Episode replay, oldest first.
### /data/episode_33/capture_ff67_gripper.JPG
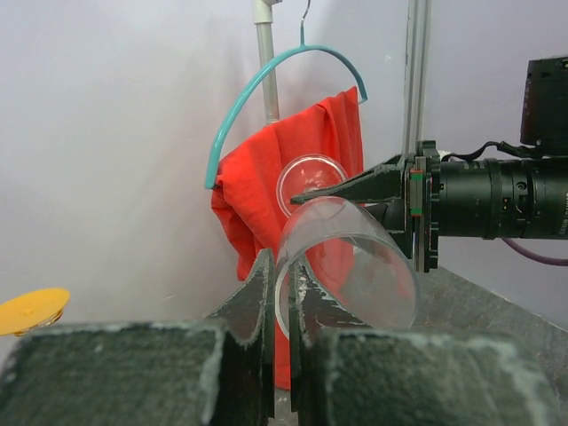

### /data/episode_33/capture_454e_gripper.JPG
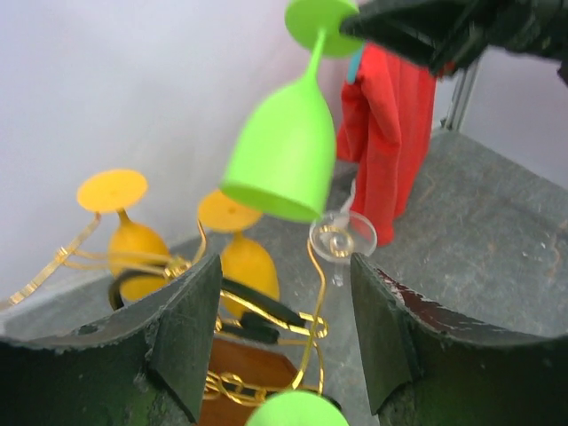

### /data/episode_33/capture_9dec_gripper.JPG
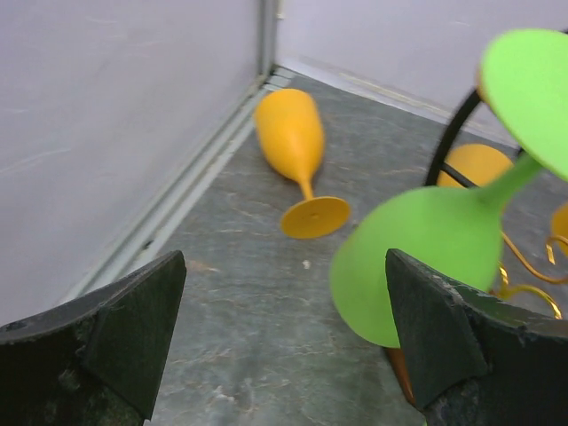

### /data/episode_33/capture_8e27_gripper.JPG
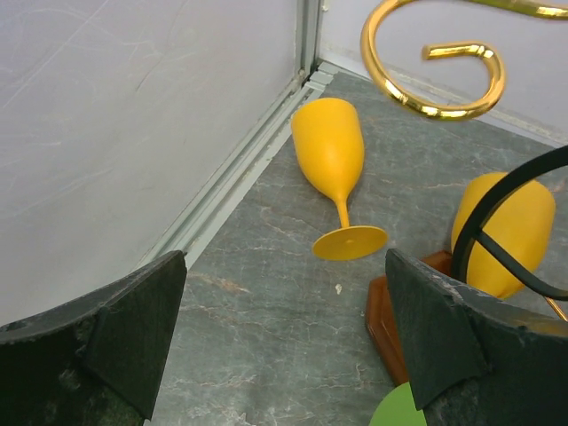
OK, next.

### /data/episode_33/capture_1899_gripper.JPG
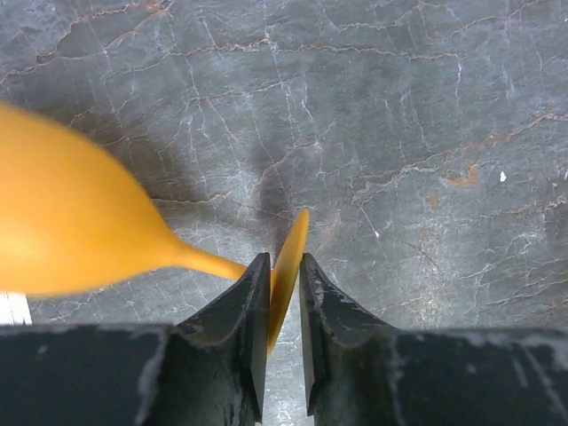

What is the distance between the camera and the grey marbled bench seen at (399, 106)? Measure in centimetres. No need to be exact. About 18 cm.
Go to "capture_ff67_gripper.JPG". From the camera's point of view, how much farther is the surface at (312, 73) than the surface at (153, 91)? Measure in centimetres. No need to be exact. About 12 cm.
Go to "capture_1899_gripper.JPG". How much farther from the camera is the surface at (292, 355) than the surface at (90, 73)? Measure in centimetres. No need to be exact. About 3 cm.
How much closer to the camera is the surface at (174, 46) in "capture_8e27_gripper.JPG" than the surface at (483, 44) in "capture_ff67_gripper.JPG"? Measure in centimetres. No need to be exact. 30 cm.
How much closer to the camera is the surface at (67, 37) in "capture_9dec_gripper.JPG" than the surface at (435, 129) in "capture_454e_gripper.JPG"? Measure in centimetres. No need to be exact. 69 cm.
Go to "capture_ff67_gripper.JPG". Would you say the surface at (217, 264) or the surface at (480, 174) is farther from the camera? The surface at (217, 264).
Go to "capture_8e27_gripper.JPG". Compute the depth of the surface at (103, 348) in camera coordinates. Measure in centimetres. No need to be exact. About 8 cm.
